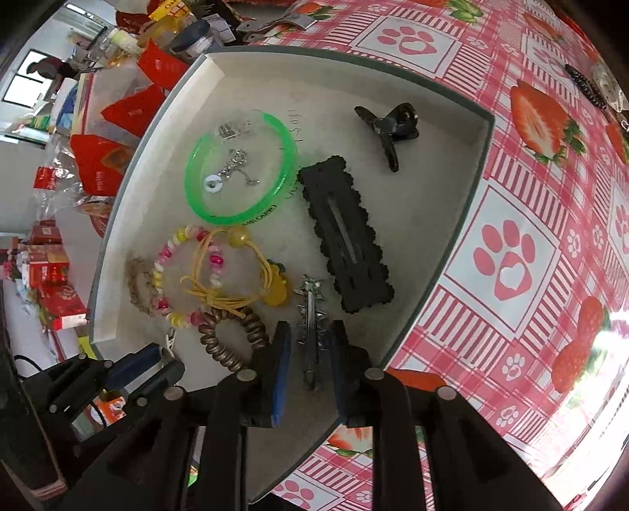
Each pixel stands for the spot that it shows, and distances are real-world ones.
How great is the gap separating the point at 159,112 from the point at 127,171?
52 millimetres

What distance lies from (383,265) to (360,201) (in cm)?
3.5

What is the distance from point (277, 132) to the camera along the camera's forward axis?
0.132 metres

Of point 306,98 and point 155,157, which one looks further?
point 155,157

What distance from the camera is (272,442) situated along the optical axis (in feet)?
0.448

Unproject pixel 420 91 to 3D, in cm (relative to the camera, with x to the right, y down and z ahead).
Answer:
(5.8, -9.2, 9.1)

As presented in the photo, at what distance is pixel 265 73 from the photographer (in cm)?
13.1

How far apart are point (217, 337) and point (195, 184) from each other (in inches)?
3.93

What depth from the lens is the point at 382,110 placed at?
0.114 metres

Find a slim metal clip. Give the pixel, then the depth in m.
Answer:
(311, 315), 0.124 m

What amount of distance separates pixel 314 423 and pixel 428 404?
3.49 inches

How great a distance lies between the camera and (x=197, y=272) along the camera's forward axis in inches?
5.44

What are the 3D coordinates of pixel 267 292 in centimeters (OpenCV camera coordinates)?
(-2.2, 1.3, 12.9)

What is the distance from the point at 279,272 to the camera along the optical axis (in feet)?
0.418

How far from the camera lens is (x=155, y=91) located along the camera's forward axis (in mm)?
200

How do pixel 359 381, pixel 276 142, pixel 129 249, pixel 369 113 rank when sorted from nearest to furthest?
pixel 359 381, pixel 369 113, pixel 276 142, pixel 129 249

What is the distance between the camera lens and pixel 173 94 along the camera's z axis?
0.129m

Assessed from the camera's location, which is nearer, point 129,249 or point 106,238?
point 106,238
